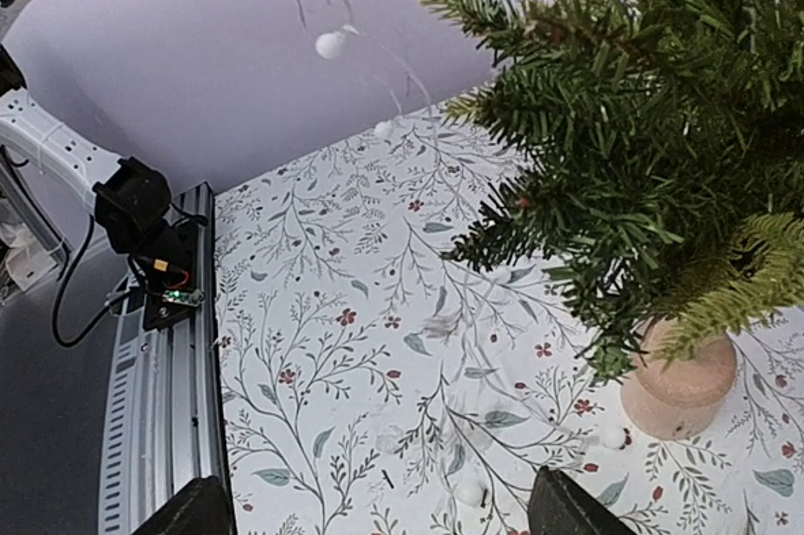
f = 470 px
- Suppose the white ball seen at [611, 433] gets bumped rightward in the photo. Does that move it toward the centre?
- no
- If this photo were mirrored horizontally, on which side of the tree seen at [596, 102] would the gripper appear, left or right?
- right
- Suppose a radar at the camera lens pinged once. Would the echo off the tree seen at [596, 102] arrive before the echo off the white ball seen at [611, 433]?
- yes
